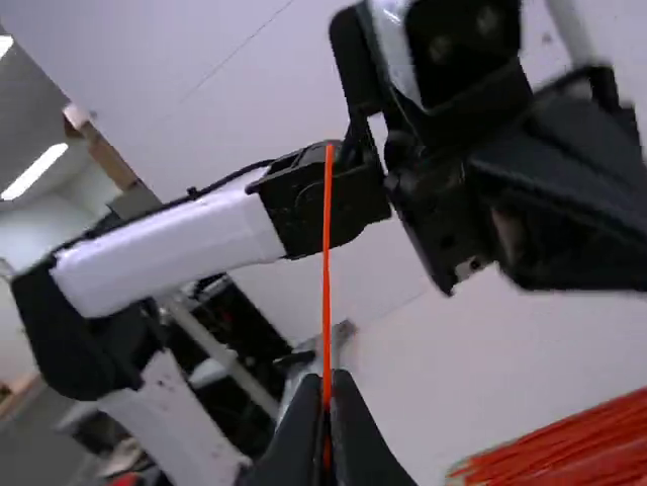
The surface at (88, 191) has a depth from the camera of 396cm.
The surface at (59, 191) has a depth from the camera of 396cm.
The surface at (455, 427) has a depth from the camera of 55cm.
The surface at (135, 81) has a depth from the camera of 71cm.
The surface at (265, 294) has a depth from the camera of 89cm.
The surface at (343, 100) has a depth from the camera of 70cm.
